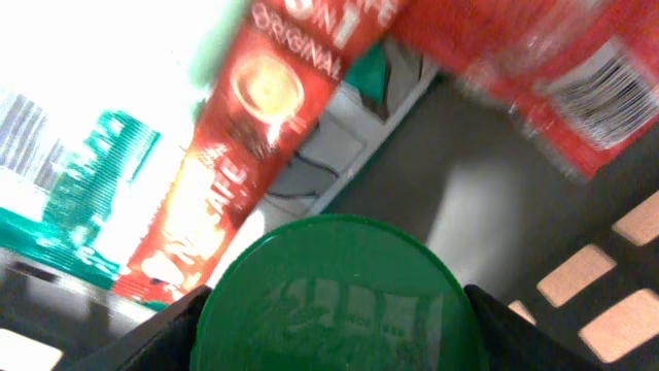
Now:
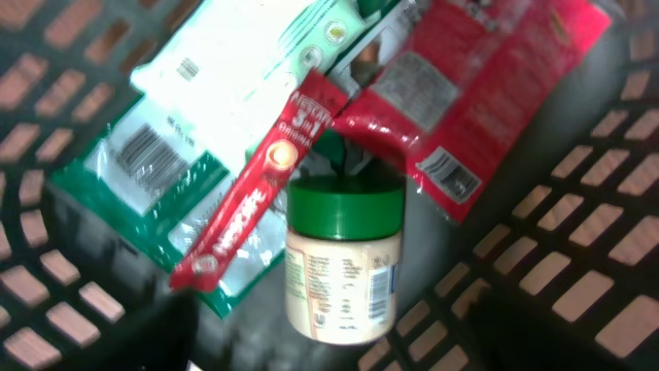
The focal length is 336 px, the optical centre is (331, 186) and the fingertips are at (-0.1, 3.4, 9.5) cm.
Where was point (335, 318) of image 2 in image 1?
out of view
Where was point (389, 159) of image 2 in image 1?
[476, 75]
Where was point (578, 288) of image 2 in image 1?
out of view
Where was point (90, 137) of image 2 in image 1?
out of view
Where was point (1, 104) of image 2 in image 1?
out of view
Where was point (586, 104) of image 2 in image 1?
out of view
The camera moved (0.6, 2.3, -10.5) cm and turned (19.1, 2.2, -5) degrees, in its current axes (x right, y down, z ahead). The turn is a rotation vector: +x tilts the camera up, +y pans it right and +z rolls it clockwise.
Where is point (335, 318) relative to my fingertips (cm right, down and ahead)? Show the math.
In image 1: out of view, so can't triangulate
Estimated depth ≈ 17.0 cm
Right of the camera = (x − centre x) × depth / focal length = (335 − 331) × 17.0 / 336 = 0.2 cm
Down from the camera = (y − centre y) × depth / focal length = (318 − 186) × 17.0 / 336 = 6.7 cm
From the fingertips = (right, down, depth) − fingertips = (0.2, 6.7, 17.0) − (-0.1, 3.4, 9.5) = (0.3, 3.3, 7.5) cm
If I closed now, would that point be between the fingertips? no
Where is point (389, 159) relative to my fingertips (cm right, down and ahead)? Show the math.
In image 1: (476, 75)
Lens distortion: small
With the camera's turn undone = (476, 75) rotated by (-19.1, -2.2, 5) degrees = (459, 203)
Parallax in x = 459 − 389 = 70 px
Pixels from centre = 459 − 331 = 128 px
Depth = (focal length × move right − pixels from centre × move ahead) / parallax = (336 × 0.6 − 128 × (-10.5)) / 70 = (201.6 − (-1344)) / 70 = 1545.6 / 70 = 22.1 cm
Right of the camera = (x − centre x) × depth / focal length = (389 − 331) × 22.1 / 336 = 3.8 cm
Down from the camera = (y − centre y) × depth / focal length = (159 − 186) × 22.1 / 336 = -1.8 cm
From the fingertips = (right, down, depth) − fingertips = (3.8, -1.8, 22.1) − (-0.1, 3.4, 9.5) = (3.9, -5.2, 12.6) cm
If I closed now, would that point be between the fingertips? no
